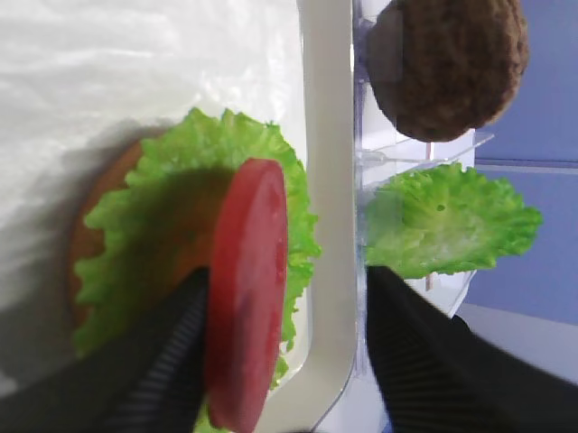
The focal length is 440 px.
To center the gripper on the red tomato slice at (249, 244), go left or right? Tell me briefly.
To reach the red tomato slice at (249, 244), the hand has to go left.
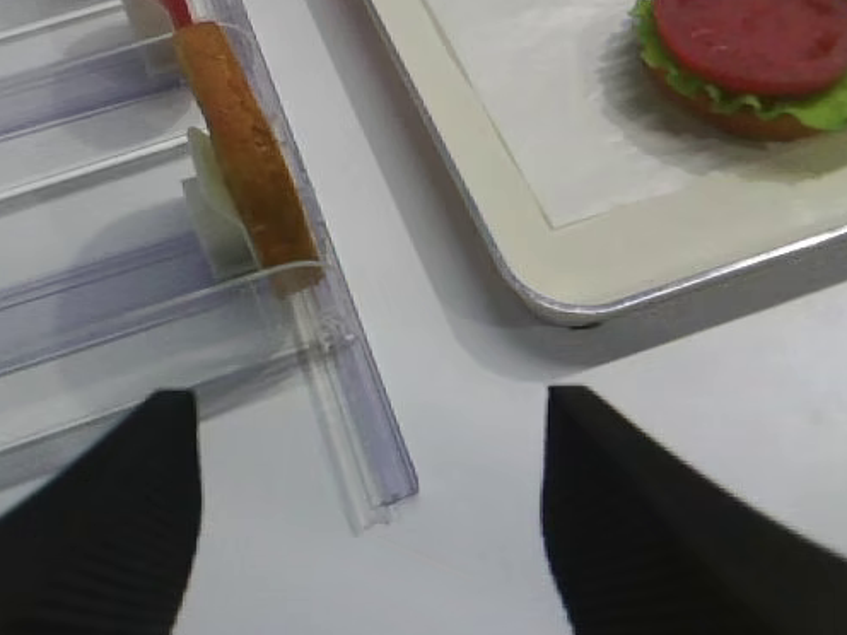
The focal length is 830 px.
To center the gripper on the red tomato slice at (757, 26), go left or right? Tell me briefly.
To reach the red tomato slice at (757, 26), the hand has to go right.
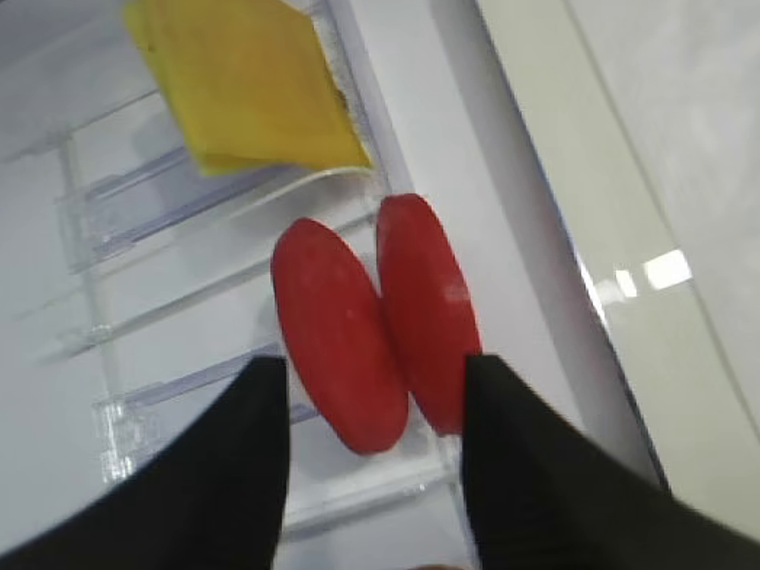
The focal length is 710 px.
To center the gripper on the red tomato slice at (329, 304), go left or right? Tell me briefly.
To reach the red tomato slice at (329, 304), the hand has to go left.
